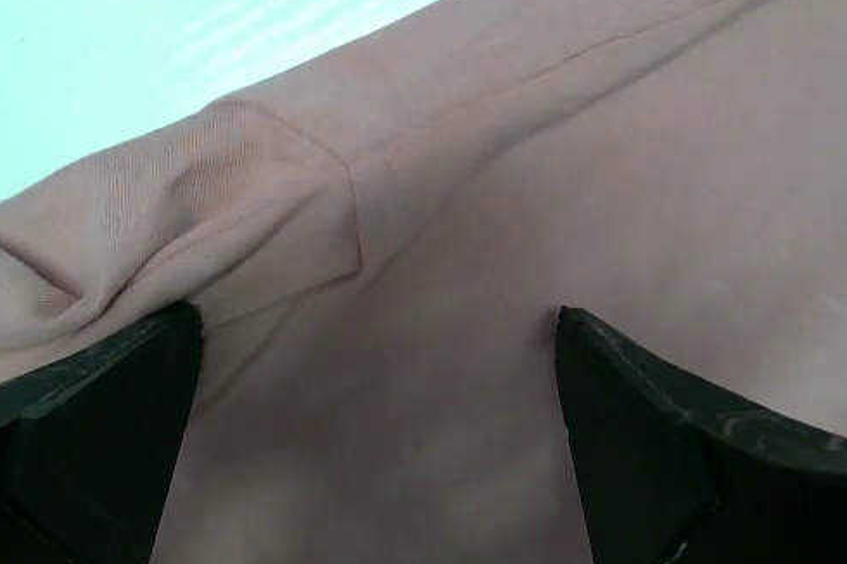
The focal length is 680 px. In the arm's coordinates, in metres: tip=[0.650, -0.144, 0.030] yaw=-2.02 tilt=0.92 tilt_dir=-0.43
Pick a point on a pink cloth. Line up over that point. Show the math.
Pink cloth: pixel (685, 127)
Spot straight below the gripper: (375, 320)
Error right in the picture ≈ 0.071 m
Error up in the picture ≈ 0.044 m
Picture right, in the arm's axes = (cos(yaw), sin(yaw)) = (cos(-2.02), sin(-2.02)) = (-0.434, -0.901)
Picture up, in the arm's axes = (-sin(yaw), cos(yaw)) = (0.901, -0.434)
Move = error right × picture right + error up × picture up = 0.071 × (-0.434, -0.901) + 0.044 × (0.901, -0.434) = (0.009, -0.083) m
Goal = tip + move = (0.650, -0.144) + (0.009, -0.083) = (0.659, -0.227) m
Length of the move = √(0.009² + (-0.083)²) = 0.083 m
Lined up before the move (within 0.02 m)? 0.083 ≥ 0.02, so no
